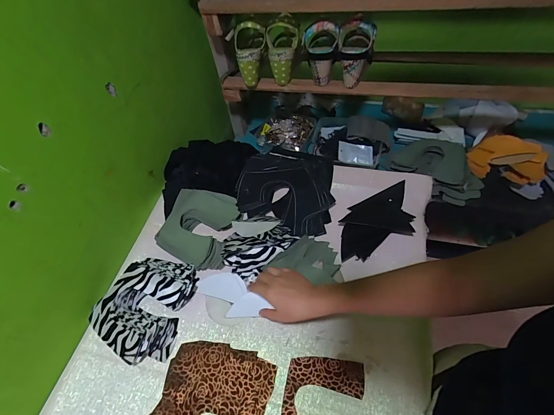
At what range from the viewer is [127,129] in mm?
595

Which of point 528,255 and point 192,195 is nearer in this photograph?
point 528,255

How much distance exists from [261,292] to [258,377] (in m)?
0.137

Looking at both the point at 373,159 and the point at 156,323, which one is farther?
the point at 373,159

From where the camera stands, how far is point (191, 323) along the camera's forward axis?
55.0 centimetres

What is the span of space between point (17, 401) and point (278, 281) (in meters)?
0.437

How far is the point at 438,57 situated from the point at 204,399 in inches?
37.08

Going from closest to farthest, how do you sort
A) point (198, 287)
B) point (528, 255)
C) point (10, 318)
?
point (528, 255) → point (10, 318) → point (198, 287)

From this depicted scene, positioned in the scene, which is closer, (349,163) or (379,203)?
(379,203)

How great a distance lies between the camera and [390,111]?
39.72 inches

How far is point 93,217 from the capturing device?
1.748 feet

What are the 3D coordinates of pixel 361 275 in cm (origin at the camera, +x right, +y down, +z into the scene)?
(16.3, 13.3, 58.3)

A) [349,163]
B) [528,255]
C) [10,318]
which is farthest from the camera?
[349,163]

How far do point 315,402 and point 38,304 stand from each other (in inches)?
17.98

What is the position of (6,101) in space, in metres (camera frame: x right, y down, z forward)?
(-0.354, -0.139, 0.377)

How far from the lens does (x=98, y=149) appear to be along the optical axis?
20.70 inches

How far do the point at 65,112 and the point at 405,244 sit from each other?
655 millimetres

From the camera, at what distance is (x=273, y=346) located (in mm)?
518

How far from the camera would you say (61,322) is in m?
0.496

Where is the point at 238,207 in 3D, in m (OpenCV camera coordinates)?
(-0.086, 0.001, 0.660)

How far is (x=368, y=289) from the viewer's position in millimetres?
436

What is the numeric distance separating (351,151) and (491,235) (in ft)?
2.212

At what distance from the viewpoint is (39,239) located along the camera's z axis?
0.442m
